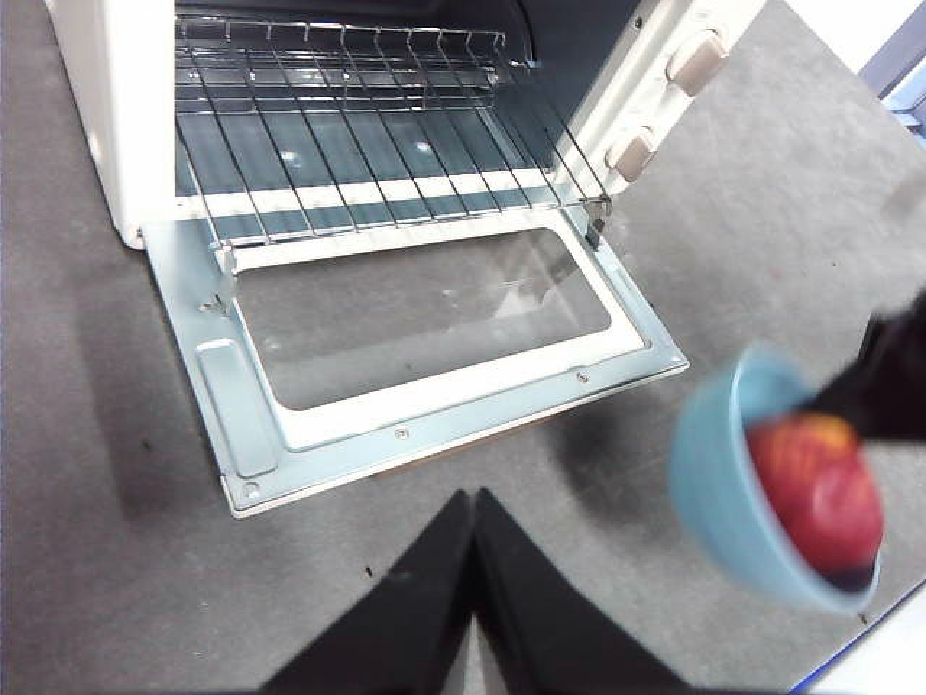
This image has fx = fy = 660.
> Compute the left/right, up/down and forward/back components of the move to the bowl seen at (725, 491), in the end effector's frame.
right: 11.4 cm, down: 9.6 cm and forward: 15.4 cm
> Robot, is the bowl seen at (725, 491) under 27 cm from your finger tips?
yes
